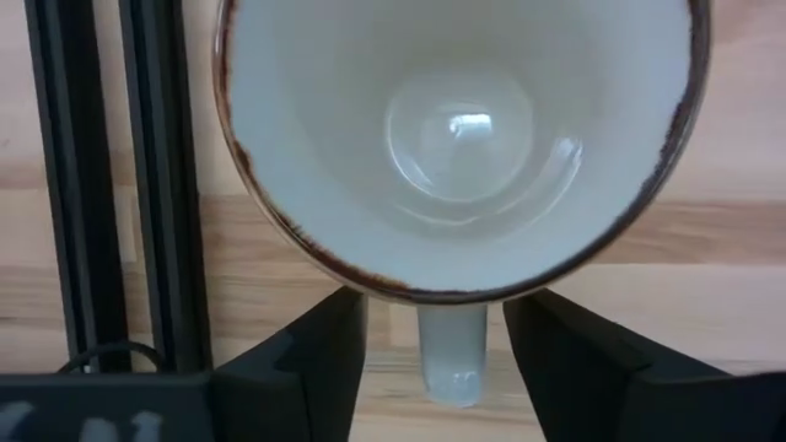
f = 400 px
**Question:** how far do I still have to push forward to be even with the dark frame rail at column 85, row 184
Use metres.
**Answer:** Roughly 0.102 m ahead of the tips.

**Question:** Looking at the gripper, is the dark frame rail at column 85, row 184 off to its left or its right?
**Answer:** left

